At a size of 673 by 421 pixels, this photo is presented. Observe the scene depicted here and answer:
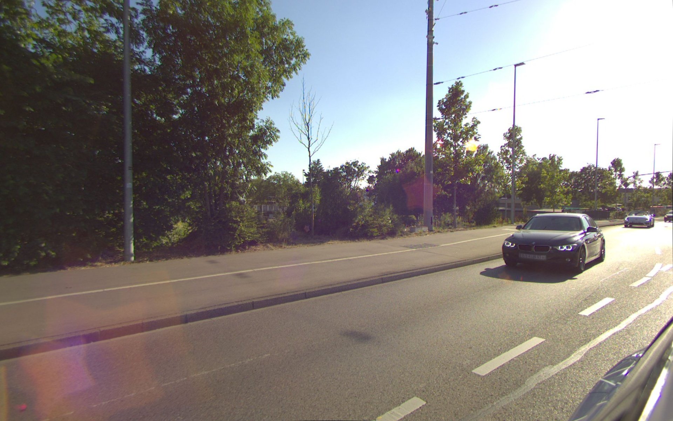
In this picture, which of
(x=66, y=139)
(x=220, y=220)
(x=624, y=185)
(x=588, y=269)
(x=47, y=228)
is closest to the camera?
(x=47, y=228)

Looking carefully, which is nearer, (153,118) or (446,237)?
(153,118)

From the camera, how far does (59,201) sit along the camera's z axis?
7.52 metres

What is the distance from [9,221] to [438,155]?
810 inches

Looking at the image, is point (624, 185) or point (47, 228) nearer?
point (47, 228)

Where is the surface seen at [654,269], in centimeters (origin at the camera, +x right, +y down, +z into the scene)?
(774, 147, 835)

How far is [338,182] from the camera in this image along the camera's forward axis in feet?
47.6

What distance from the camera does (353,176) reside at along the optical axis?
46.5ft

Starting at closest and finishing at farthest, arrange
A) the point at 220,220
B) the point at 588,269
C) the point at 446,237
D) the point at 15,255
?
the point at 15,255 → the point at 588,269 → the point at 220,220 → the point at 446,237

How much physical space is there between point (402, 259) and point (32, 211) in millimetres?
8541

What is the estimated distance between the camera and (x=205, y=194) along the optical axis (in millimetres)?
10277

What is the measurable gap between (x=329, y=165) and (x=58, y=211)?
29.6 ft

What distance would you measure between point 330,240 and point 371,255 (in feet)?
9.12

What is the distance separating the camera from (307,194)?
17.8m

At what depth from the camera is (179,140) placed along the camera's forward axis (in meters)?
9.05

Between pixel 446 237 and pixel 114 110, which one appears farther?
pixel 446 237

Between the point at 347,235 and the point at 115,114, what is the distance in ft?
27.9

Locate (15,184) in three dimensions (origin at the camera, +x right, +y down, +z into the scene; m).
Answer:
(-6.28, -0.42, 6.92)

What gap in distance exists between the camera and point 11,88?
611 centimetres

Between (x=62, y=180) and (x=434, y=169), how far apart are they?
1854 cm

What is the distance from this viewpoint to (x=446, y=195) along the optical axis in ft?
212

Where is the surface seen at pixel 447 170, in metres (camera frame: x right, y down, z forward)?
(7.11, -2.12, 21.33)

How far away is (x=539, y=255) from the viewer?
28.2 feet
